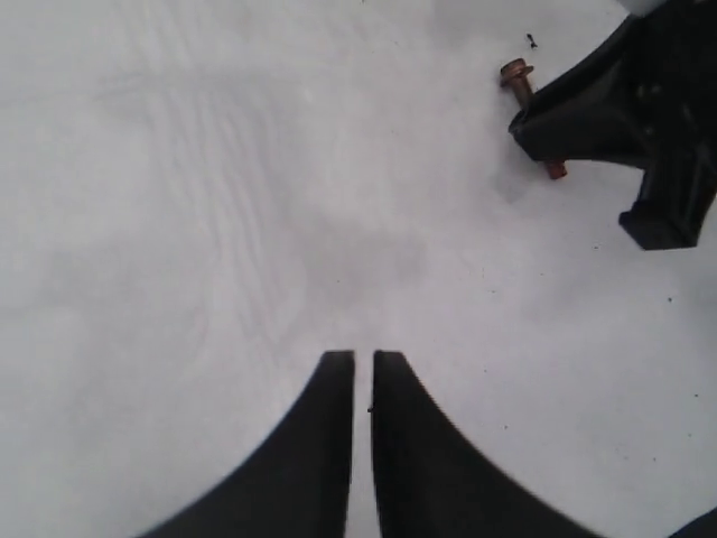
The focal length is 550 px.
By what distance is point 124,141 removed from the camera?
10.67 inches

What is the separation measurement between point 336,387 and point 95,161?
216 millimetres

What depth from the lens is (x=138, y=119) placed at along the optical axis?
0.275m

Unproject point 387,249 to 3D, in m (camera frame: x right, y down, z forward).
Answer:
(0.015, 0.002, 0.297)

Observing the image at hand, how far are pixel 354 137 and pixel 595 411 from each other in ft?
0.667

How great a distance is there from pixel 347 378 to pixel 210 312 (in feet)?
0.578

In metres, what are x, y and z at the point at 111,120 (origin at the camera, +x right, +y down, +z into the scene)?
(-0.121, -0.061, 0.272)

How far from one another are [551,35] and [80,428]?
0.352 metres

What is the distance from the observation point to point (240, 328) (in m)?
0.266

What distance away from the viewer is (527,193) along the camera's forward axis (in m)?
0.332

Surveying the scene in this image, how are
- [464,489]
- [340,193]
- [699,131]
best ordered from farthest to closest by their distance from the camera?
[340,193]
[699,131]
[464,489]

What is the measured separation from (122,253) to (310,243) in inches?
3.51

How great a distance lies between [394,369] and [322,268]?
0.182m

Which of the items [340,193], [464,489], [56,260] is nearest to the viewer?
[464,489]

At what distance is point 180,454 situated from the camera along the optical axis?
0.246m

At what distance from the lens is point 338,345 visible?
277 mm

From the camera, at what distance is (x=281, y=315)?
273mm

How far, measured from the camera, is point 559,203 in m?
0.337

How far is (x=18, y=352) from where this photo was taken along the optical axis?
9.34 inches

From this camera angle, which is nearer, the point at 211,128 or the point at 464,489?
the point at 464,489

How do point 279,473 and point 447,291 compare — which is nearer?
point 279,473

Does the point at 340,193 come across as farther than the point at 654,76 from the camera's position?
Yes

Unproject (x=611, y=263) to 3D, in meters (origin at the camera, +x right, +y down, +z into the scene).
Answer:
(0.152, 0.012, 0.337)
